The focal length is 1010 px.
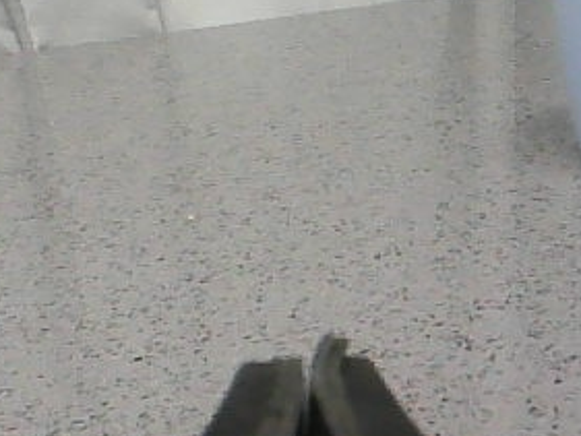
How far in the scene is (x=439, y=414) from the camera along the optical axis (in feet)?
0.85

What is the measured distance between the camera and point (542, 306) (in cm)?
30.1

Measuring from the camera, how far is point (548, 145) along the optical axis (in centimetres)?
41.2

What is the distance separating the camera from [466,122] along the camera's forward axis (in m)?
0.45

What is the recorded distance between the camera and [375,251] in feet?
1.14

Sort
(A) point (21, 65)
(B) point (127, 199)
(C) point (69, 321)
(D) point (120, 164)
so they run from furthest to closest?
(A) point (21, 65) > (D) point (120, 164) > (B) point (127, 199) > (C) point (69, 321)

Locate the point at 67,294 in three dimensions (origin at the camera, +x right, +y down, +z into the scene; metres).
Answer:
(-0.076, 0.026, 0.350)

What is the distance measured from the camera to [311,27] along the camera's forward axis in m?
0.64

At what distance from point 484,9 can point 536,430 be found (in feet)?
1.38

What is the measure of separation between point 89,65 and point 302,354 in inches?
15.08

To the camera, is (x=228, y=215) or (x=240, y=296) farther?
(x=228, y=215)

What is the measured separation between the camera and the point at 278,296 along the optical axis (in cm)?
32.8

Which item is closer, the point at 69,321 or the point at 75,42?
the point at 69,321

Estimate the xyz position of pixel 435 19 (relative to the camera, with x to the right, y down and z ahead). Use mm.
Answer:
(89, -122, 617)

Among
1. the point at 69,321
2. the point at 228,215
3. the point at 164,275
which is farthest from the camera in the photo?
the point at 228,215

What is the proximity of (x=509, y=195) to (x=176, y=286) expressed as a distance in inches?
5.01

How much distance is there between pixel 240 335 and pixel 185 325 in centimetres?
2.1

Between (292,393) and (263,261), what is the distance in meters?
0.24

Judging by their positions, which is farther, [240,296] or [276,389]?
[240,296]

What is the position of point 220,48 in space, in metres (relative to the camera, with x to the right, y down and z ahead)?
(-0.043, -0.105, 0.624)

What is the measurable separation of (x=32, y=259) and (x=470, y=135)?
190 millimetres

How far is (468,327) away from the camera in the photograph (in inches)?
11.63

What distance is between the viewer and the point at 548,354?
277 mm
